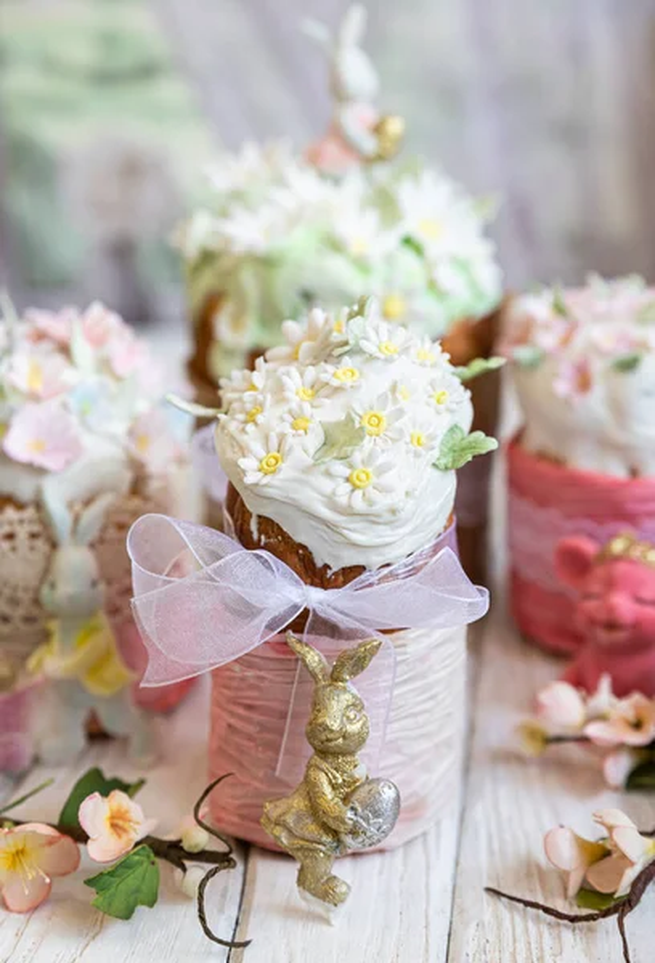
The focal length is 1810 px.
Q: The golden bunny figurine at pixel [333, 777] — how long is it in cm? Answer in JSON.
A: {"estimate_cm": 8}
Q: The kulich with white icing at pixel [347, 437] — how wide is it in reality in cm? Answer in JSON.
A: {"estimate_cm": 9}
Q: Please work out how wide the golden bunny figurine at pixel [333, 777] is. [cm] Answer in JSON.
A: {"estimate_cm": 4}
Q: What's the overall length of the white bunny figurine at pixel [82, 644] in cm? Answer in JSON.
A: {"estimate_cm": 10}
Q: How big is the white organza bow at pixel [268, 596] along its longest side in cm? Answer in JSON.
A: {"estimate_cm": 12}
